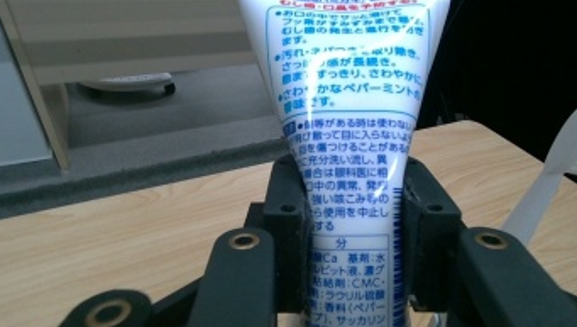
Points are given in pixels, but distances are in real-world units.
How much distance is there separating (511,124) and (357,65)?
125.2 cm

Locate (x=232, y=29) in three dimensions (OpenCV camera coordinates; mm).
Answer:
(-193, -466, 1288)

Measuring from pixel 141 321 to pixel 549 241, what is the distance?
17.57 inches

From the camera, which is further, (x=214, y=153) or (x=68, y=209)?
(x=214, y=153)

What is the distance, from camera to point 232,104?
5.756 ft

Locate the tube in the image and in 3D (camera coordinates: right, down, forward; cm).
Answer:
[346,129], at (1.4, -0.8, 8.8)

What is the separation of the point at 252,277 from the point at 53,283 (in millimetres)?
321

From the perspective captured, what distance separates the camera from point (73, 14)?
3.528 ft

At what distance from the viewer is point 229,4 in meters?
1.233

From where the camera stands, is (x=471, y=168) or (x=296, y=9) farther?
(x=471, y=168)

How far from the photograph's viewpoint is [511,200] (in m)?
0.431

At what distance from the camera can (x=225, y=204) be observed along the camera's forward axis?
0.397m

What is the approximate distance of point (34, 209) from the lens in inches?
45.28

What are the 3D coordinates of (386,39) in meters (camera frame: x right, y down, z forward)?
(0.024, -0.030, 0.089)

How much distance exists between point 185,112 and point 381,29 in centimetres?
165.8

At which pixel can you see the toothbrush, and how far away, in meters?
(571, 158), 0.114 meters

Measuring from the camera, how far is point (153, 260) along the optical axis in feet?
1.096

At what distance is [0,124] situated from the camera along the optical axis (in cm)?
114.9

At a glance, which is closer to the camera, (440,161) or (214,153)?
(440,161)
